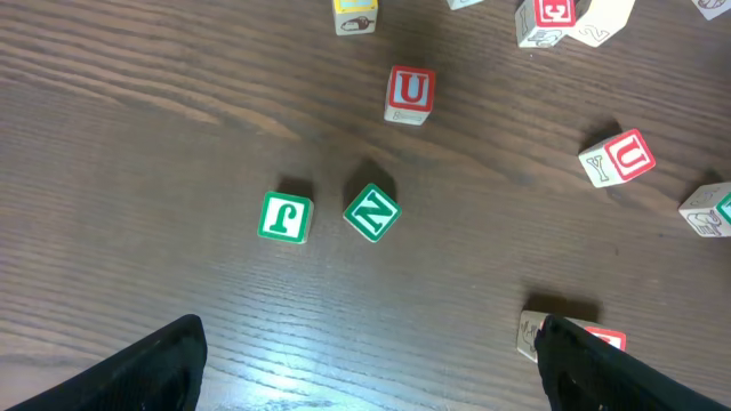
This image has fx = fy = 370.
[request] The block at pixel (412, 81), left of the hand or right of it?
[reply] Right.
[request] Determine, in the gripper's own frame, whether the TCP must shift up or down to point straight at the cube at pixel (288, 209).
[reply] Down.
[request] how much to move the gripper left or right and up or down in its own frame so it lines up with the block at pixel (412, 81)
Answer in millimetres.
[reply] Right 31mm and up 37mm.
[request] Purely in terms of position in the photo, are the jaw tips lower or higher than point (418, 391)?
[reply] Higher.
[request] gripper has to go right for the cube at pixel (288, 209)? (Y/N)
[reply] N.
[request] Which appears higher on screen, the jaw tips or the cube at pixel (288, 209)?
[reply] The cube at pixel (288, 209).
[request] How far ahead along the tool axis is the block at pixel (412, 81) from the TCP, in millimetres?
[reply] 196mm.
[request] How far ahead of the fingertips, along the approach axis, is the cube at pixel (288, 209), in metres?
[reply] 0.146m.
